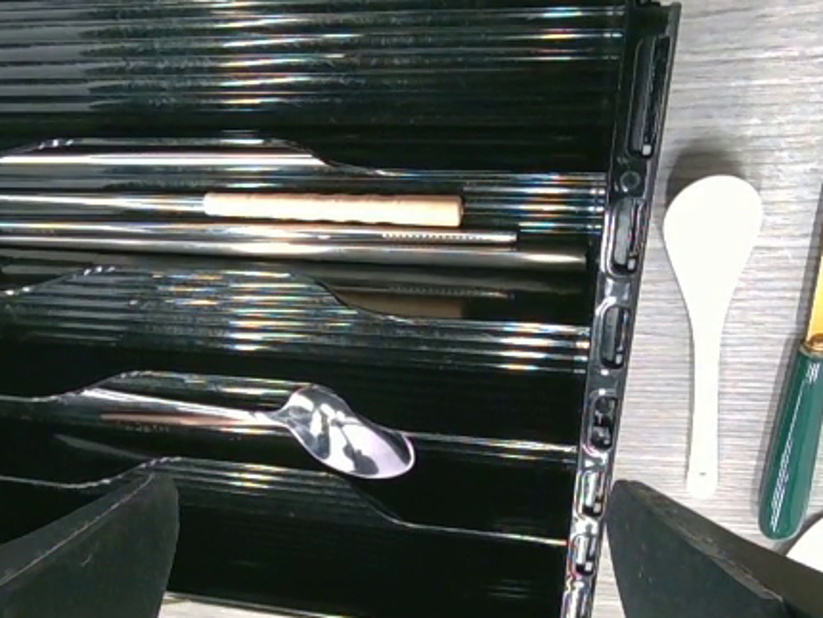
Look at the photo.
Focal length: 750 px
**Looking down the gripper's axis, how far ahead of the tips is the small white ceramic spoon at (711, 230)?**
0.084 m.

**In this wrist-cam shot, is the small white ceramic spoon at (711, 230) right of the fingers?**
Yes.

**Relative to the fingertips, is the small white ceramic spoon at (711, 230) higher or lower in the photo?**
Higher.

